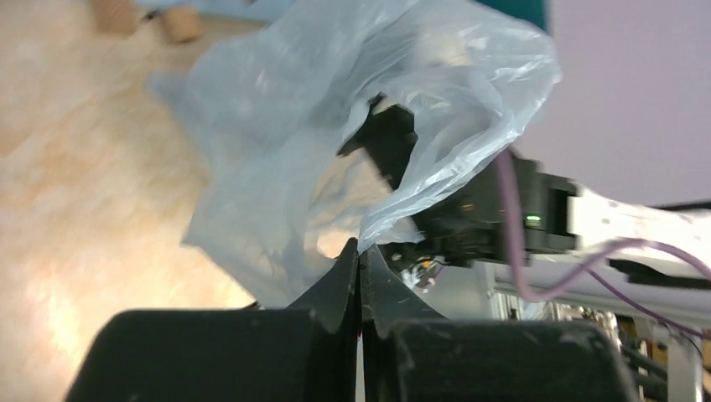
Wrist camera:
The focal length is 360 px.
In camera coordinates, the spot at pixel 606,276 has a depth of 0.759 metres.
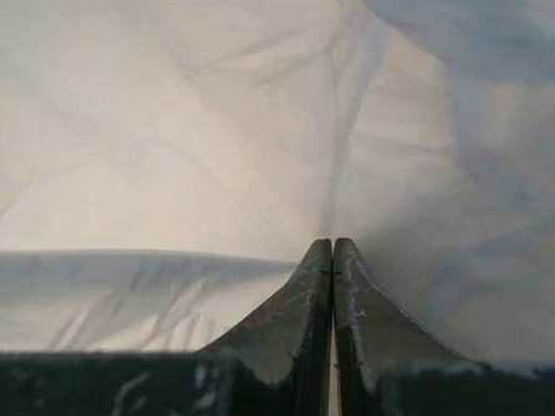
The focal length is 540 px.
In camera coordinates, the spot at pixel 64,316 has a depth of 0.188 metres.
